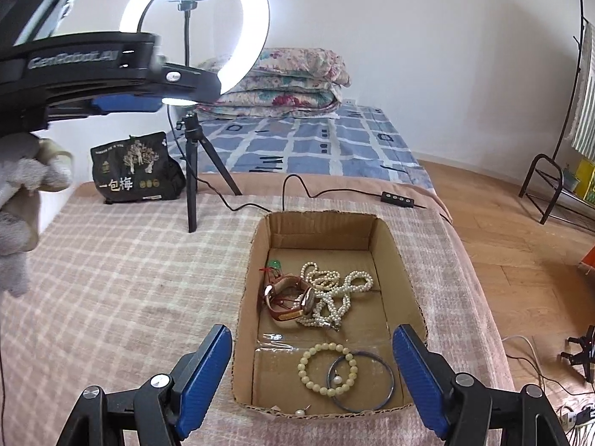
> Estimate the width of the brown watch @ (304, 301): is it above 15 cm?
A: Yes B: No
B
> Seen from the wrist camera, is moving the cardboard box @ (344, 242) toward the black snack bag @ (137, 169) a move to the right or to the left?
A: right B: left
B
> Choose right or left: where is the black snack bag @ (137, 169) relative to the brown watch @ (304, 301) in the photo?
A: right B: left
B
> The black snack bag @ (137, 169) doesn't move, so does the brown watch @ (304, 301) have to travel farther from the camera or closer to the camera to get to it?
A: farther B: closer
A
> In the image, going from the cardboard box @ (344, 242) to the black snack bag @ (137, 169), is the direction up or down?
A: down B: up
B
